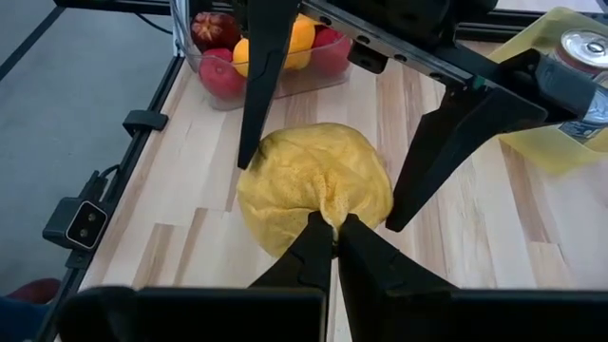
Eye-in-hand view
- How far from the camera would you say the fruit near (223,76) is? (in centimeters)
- 42 cm
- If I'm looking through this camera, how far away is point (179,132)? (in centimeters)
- 44 cm
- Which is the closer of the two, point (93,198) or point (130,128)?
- point (93,198)
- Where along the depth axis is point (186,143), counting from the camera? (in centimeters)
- 43 cm
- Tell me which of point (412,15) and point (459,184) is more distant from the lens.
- point (459,184)
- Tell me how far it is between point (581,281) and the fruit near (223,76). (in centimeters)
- 49 cm
